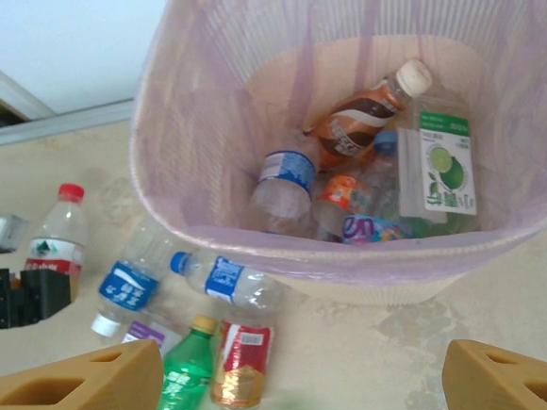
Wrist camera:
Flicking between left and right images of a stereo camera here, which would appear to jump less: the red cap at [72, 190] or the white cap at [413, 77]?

The red cap.

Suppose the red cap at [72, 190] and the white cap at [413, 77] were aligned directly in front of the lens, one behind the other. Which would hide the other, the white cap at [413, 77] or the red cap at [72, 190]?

The white cap.

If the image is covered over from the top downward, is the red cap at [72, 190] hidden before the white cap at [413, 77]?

No.

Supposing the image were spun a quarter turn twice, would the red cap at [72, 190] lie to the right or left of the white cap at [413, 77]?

Right.

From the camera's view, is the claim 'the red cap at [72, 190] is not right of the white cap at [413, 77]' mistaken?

No.

